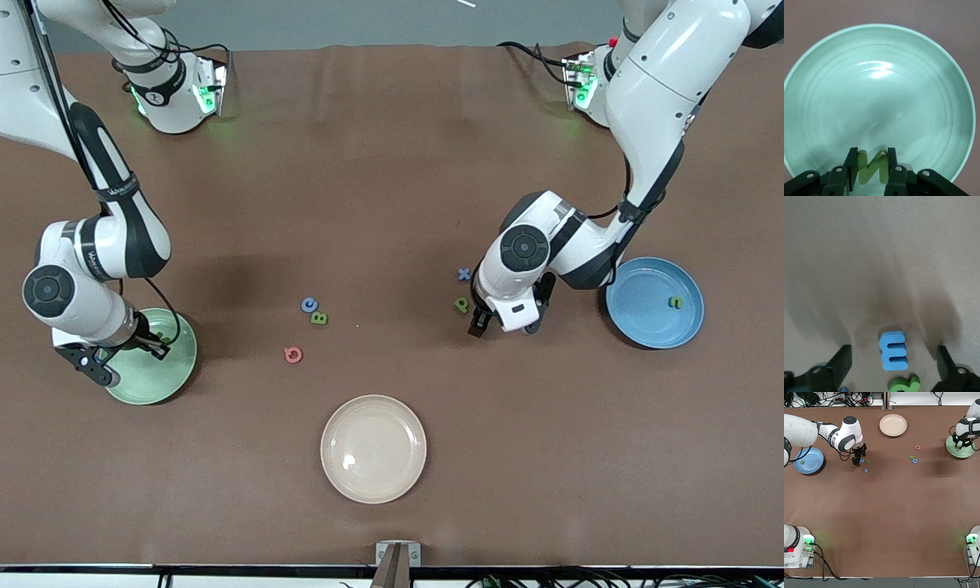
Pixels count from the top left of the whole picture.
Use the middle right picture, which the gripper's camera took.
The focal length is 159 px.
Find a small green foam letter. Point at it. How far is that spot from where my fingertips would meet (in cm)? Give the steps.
Where the fingertips would meet: pixel (894, 355), depth ≈ 16.4 cm
Small green foam letter: pixel (905, 384), depth ≈ 15.2 cm
Forward = object depth - fingertip depth = 15.2 - 16.4 = -1.2 cm
Right of the fingertips ≈ 1.2 cm
Down from the fingertips ≈ 2.4 cm
Total distance = √(forward² + right² + down²) = √((-1.2)² + 1.2² + 2.4²) = 2.9 cm
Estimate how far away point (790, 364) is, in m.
0.16
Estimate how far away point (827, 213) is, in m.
0.13
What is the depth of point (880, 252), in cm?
13.2
